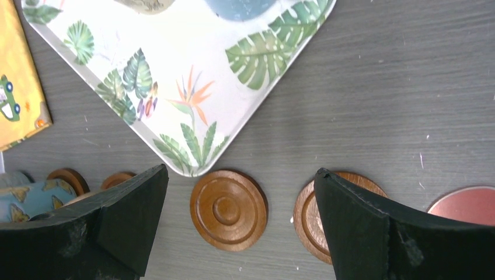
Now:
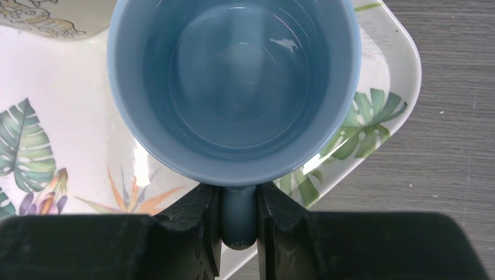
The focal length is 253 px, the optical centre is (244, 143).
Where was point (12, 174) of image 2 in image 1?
[134, 89]
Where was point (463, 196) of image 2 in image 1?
[404, 57]
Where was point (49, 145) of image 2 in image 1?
[149, 70]
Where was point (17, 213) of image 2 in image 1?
[136, 112]
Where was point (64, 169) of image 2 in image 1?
[156, 82]
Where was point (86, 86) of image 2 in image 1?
[165, 34]
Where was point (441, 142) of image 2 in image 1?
[376, 21]
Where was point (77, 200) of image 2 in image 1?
[162, 99]
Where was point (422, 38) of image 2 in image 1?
out of view
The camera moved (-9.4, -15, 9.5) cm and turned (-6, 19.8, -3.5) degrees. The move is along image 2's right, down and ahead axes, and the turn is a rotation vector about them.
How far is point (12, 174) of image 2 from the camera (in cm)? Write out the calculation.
In image 1: (134, 89)
Lens distortion: small
Without the rotation = (134, 89) rotated by (6, -19.8, 3.5) degrees = (5, 30)
Shift in y = 30 − 174 = -144 px
Pixels from centre = 30 − 143 = -113 px
Depth = (focal length × move down − pixels from centre × move ahead) / shift = (253 × (-15) − (-113) × 9.5) / (-144) = (-3795 − (-1073.5)) / (-144) = -2721.5 / (-144) = 18.9 cm
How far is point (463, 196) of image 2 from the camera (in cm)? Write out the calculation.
In image 1: (404, 57)
Lens distortion: small
Without the rotation = (404, 57) rotated by (6, -19.8, 3.5) degrees = (309, 47)
Shift in x = 309 − 463 = -154 px
Pixels from centre = 309 − 244 = 65 px
Depth = (focal length × move right − pixels from centre × move ahead) / shift = (253 × (-9.4) − 65 × 9.5) / (-154) = (-2378.2 − 617.5) / (-154) = -2995.7 / (-154) = 19.5 cm
